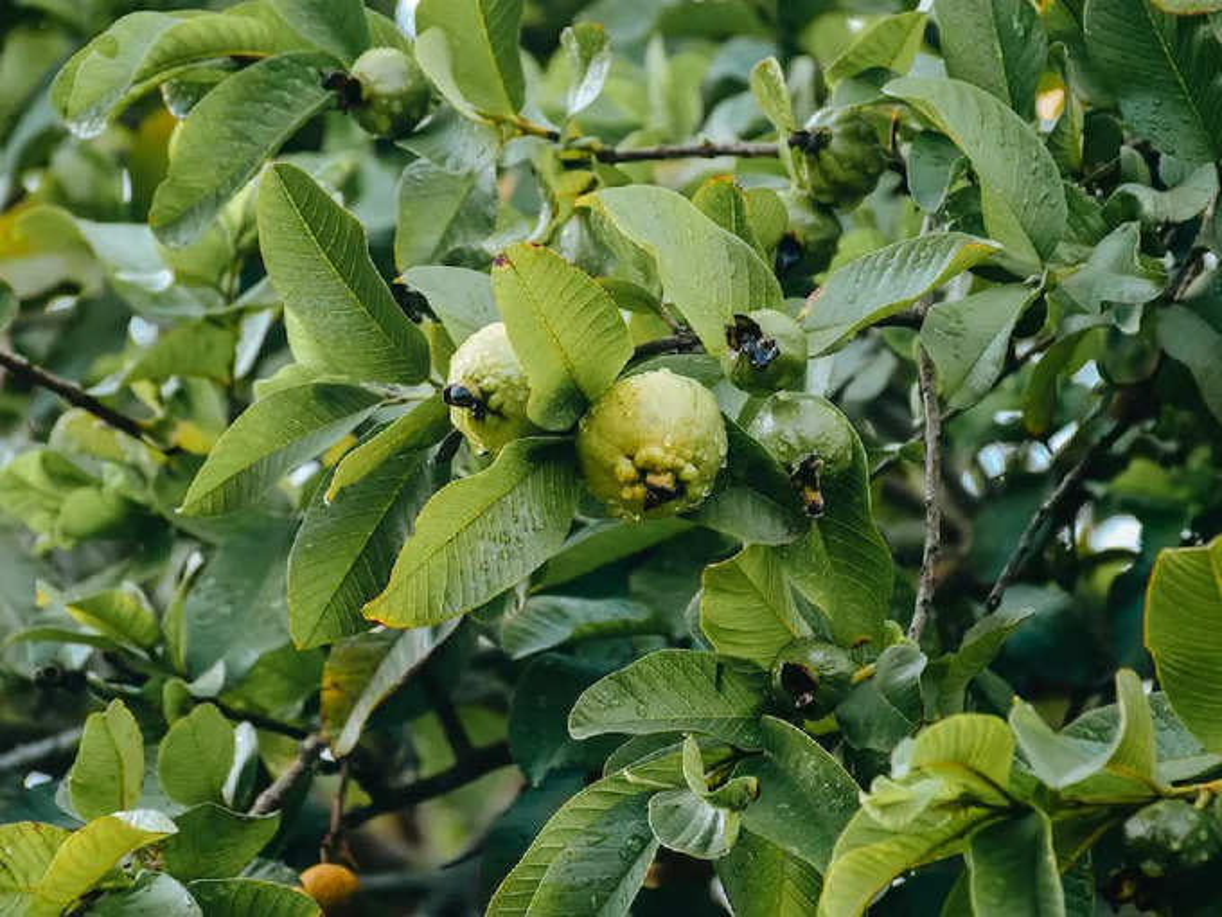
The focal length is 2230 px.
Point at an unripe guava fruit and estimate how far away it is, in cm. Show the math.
Location: (653, 445)
Edge pixels: (597, 497), (710, 392)
Size in pixels = sqrt((710 - 597)^2 + (497 - 392)^2) = 154 px
True size: about 5.4 cm
Distance = focal length * true size / size in pixels = 2230 * 5.4 / 154 = 78.2 cm
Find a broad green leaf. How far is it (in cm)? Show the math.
Location: (153, 60)
Edge pixels: (51, 96), (266, 18)
Size in pixels = sqrt((266 - 51)^2 + (96 - 18)^2) = 229 px
True size: about 9.9 cm
Distance = focal length * true size / size in pixels = 2230 * 9.9 / 229 = 96.4 cm
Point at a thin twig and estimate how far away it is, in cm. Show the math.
Location: (1052, 509)
Edge pixels: (985, 606), (1118, 419)
Size in pixels = sqrt((1118 - 985)^2 + (606 - 419)^2) = 229 px
True size: about 10.1 cm
Distance = focal length * true size / size in pixels = 2230 * 10.1 / 229 = 98.4 cm
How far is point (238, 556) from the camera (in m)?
1.090
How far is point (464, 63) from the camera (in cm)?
97.0
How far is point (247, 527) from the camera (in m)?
1.102
